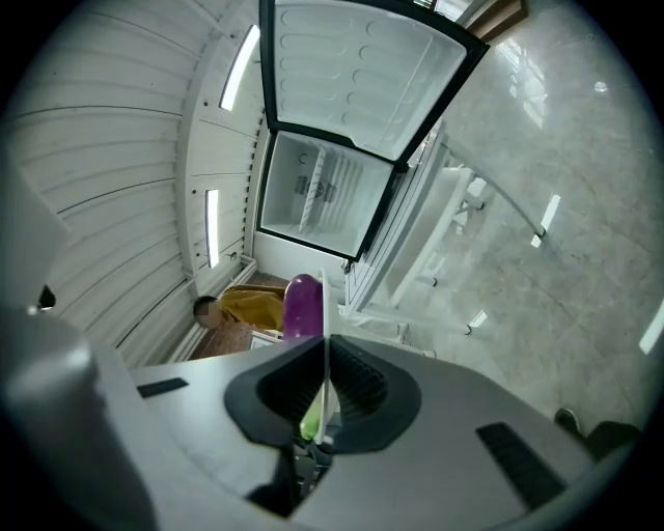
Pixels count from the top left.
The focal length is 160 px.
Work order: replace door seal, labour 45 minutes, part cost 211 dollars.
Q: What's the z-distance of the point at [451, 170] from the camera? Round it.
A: Around 48cm.
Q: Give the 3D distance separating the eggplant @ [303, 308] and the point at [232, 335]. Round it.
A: Around 330cm.
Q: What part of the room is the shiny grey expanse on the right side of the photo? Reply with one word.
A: Floor
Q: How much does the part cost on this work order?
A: 211 dollars
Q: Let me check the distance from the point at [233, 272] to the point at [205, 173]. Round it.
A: Around 241cm.
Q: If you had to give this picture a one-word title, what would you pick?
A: Gripper
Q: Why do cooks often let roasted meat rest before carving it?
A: Resting helps the meat hold on to its juices when it is cut.
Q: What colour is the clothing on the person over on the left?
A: The person's clothing is a mustard yellow.
